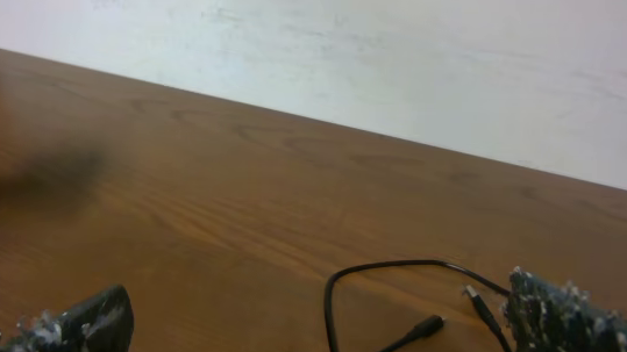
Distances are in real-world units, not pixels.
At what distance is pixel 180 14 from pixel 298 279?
0.538 metres

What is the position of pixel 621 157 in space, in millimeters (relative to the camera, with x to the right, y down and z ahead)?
(427, -26, 523)

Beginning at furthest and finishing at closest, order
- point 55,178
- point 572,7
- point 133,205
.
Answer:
1. point 572,7
2. point 55,178
3. point 133,205

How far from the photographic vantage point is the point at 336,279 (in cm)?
33.6

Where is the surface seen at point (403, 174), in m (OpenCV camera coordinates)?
(0.122, -0.001, 0.515)

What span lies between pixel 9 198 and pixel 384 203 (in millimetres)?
406

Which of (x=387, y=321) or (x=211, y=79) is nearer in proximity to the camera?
(x=387, y=321)

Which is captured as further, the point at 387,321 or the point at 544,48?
the point at 544,48

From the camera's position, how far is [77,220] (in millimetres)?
369

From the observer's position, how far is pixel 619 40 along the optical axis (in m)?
0.468

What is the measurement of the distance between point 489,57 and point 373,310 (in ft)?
1.304

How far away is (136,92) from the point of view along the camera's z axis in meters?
0.686

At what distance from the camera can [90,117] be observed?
57.4cm

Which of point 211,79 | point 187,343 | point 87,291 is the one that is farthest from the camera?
point 211,79

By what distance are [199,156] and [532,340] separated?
1.553 ft

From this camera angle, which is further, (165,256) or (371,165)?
(371,165)

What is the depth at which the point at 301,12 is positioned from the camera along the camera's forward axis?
580 millimetres

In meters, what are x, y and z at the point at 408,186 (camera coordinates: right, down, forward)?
(0.123, 0.014, 0.489)

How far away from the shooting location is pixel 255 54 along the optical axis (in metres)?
0.638

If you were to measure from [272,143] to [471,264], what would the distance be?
31.6 cm

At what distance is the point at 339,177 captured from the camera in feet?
1.614

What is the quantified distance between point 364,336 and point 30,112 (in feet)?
1.960

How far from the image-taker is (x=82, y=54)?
2.542 ft
